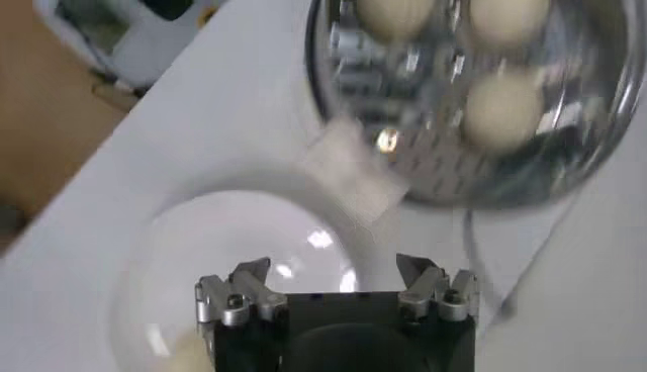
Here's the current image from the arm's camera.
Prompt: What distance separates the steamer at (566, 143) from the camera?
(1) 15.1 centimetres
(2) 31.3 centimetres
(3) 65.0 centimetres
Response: 2

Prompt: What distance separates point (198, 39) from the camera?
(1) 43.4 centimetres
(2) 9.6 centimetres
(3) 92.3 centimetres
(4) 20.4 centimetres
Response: 1

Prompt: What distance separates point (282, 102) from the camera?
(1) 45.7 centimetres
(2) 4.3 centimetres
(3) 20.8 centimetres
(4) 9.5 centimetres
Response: 1

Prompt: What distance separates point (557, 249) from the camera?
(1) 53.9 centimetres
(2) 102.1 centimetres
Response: 1

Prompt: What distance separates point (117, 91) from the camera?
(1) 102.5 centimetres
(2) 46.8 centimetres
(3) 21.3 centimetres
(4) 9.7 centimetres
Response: 1

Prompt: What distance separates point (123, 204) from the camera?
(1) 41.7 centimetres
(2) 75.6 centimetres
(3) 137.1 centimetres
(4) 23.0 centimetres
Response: 1

